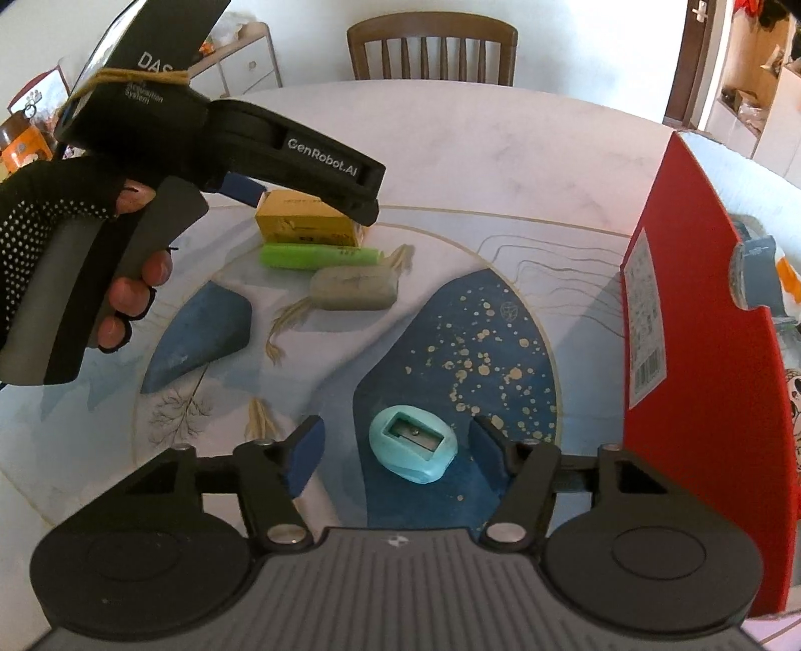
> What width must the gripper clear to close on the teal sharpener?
3.7 cm
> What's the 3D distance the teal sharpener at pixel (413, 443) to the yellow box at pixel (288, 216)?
16.0 cm
